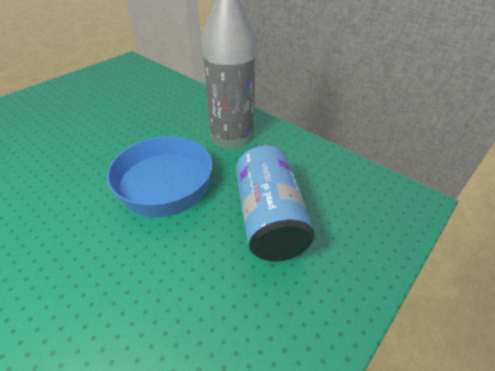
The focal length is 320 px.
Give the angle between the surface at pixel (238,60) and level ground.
around 90 degrees
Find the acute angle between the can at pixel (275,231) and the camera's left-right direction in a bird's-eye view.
around 82 degrees
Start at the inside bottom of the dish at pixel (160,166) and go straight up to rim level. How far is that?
around 1.0 inches
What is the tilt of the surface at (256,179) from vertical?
around 61 degrees
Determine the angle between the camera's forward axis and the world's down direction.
around 46 degrees
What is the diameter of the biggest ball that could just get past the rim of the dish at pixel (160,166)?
around 4.9 inches
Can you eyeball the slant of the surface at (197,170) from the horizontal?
around 1 degree
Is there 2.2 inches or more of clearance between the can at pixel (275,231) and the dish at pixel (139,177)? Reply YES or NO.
NO
